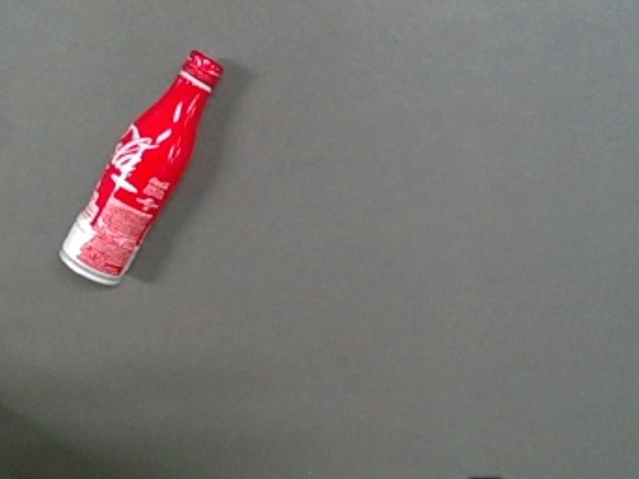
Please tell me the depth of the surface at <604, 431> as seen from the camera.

The surface at <604, 431> has a depth from the camera of 601 mm.

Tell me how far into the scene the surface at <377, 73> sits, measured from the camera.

The surface at <377, 73> appears at a camera distance of 563 mm.

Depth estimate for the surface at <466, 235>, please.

The camera sees the surface at <466, 235> at a depth of 580 mm.

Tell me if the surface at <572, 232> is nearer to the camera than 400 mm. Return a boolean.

false

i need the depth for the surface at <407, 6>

The range from the camera to the surface at <407, 6> is 556 mm.

